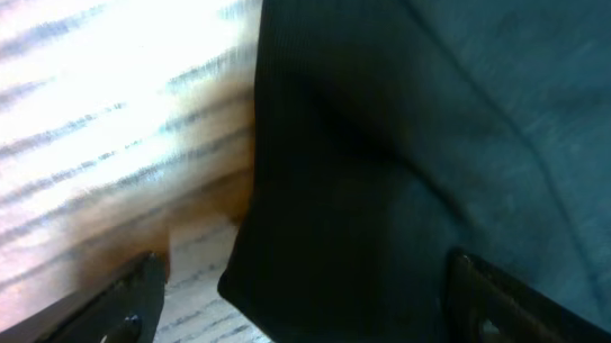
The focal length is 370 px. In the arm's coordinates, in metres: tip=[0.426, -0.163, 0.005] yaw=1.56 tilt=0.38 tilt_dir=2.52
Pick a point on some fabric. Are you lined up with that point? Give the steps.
Fabric: pixel (463, 90)
Going straight down, the gripper lands at: (305, 273)
Gap right in the picture ~ 0.046 m
Gap up in the picture ~ 0.048 m
Picture right, in the arm's axes = (cos(yaw), sin(yaw)) = (cos(1.56), sin(1.56)) = (0.011, 1.000)
Picture up, in the arm's axes = (-sin(yaw), cos(yaw)) = (-1.000, 0.011)
Move = gap right * picture right + gap up * picture up = 0.046 * (0.011, 1.000) + 0.048 * (-1.000, 0.011) = (-0.047, 0.047) m
Goal = tip + move = (0.426, -0.163) + (-0.047, 0.047) = (0.379, -0.116) m
Length of the move = sqrt((-0.047)**2 + 0.047**2) = 0.066 m
Lined up (within 0.02 m)? 0.066 >= 0.02, so no
